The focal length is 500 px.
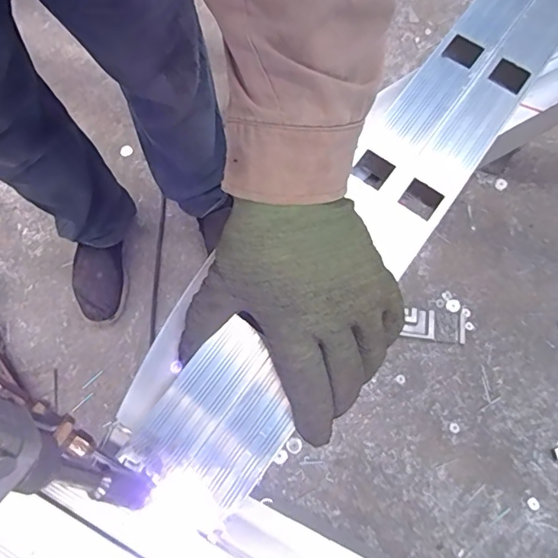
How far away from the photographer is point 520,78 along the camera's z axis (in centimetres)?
40.3

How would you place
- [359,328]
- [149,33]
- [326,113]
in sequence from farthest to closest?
[149,33]
[359,328]
[326,113]

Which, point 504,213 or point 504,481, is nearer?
point 504,481

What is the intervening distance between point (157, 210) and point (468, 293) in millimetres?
686

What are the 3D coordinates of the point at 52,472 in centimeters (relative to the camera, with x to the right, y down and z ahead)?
(-10.8, 9.1, 24.3)

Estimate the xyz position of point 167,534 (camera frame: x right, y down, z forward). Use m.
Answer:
(-0.068, 0.154, 0.316)

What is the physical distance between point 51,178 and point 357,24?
68.7 cm

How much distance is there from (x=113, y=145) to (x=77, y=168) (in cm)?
35.7

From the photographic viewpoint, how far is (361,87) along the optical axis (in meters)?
0.29

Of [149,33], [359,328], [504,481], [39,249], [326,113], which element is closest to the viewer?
[326,113]

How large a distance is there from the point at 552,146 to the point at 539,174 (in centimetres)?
9.2

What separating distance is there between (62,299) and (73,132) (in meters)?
0.39

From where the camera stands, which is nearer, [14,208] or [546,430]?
[546,430]

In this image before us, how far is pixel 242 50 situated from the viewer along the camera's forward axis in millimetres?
270

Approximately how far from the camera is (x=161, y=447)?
331 mm

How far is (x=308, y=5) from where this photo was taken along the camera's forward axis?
25.4 cm

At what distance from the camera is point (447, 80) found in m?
0.40

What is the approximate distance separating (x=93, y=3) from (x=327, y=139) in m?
0.41

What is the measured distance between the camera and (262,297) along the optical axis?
0.30 meters

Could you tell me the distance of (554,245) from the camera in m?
1.08

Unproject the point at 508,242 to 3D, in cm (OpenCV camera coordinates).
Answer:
(49.2, -8.2, 108.9)

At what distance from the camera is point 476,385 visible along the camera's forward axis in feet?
3.26

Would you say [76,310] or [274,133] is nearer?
[274,133]
